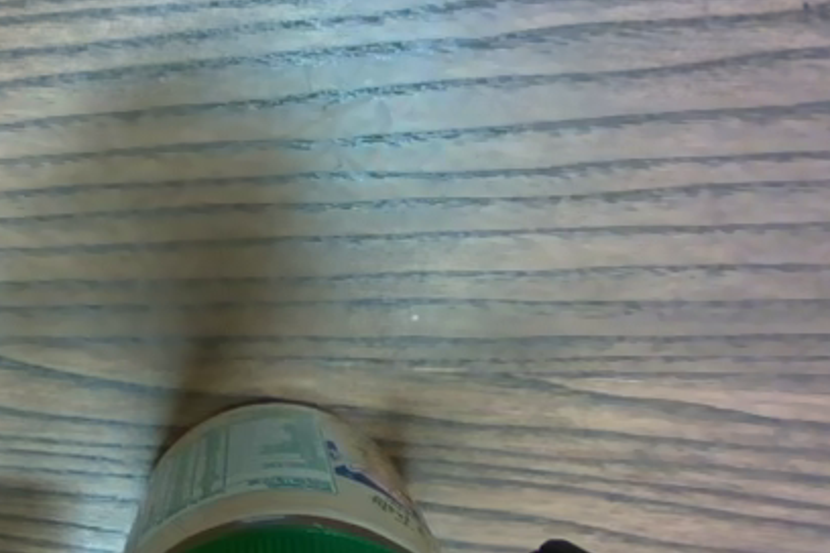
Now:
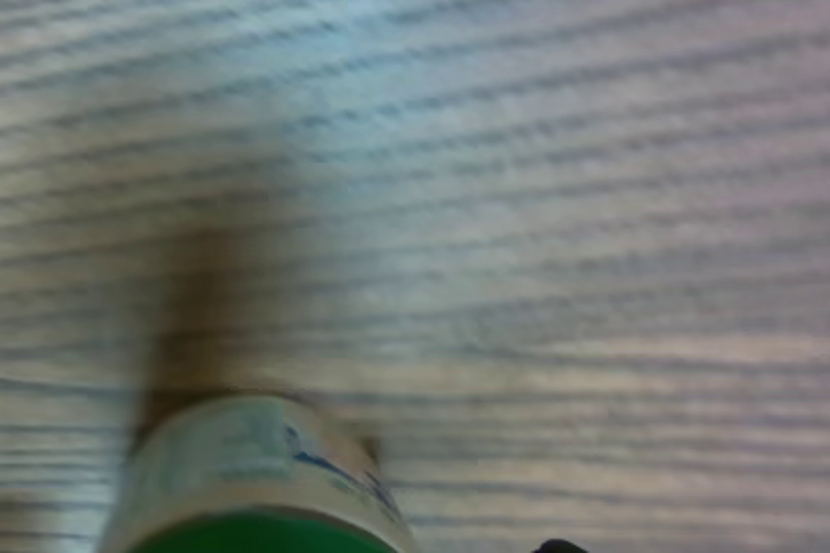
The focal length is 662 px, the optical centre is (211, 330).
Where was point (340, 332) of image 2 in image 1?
[379, 349]
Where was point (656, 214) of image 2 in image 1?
[704, 261]
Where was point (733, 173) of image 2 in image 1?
[786, 227]
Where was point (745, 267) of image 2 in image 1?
[788, 321]
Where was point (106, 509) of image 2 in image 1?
[131, 505]
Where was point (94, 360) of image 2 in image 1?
[131, 355]
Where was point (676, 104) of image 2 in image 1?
[736, 154]
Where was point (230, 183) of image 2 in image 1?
[285, 192]
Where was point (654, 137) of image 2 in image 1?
[710, 184]
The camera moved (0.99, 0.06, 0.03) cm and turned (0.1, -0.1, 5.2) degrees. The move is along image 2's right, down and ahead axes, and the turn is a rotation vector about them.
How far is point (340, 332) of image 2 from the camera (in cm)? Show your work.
In image 1: (379, 349)
Lens distortion: small
Without the rotation = (379, 349) rotated by (-0.1, 0.1, -5.2) degrees = (381, 335)
Shift in x = 381 − 340 = 41 px
Pixels from centre = 381 − 211 = 170 px
Depth = (focal length × move right − pixels from centre × move ahead) / shift = (662 × 0.99 − 170 × 0.03) / 41 = (655.38 − 5.1) / 41 = 650.28 / 41 = 15.9 cm
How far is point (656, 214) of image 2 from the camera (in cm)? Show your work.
In image 1: (704, 261)
Lens distortion: small
Without the rotation = (704, 261) rotated by (-0.1, 0.1, -5.2) degrees = (697, 218)
Shift in x = 697 − 656 = 41 px
Pixels from centre = 697 − 211 = 486 px
Depth = (focal length × move right − pixels from centre × move ahead) / shift = (662 × 0.99 − 486 × 0.03) / 41 = (655.38 − 14.58) / 41 = 640.8 / 41 = 15.6 cm
